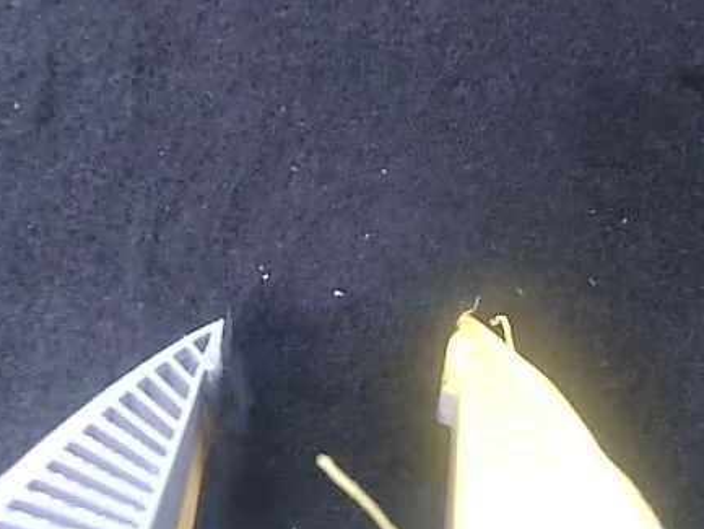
Guess how far the spot at pixel [381, 197] is from the lens. Measure in millimeters. 136mm.
Give me the range from the camera to the spot at pixel [330, 119]. Measure in millimeters. 135mm.
Estimate the camera's range to the spot at pixel [20, 279]. Measure in millimeters. 125mm.
Need the farther of the spot at pixel [581, 485] and the spot at pixel [303, 114] from the camera. The spot at pixel [303, 114].
In this picture, how far from the camera is the spot at pixel [18, 223]? Measure in millimeters. 126mm.
How much distance separates the camera from the spot at pixel [93, 428]? Measure in millimeters. 100mm.
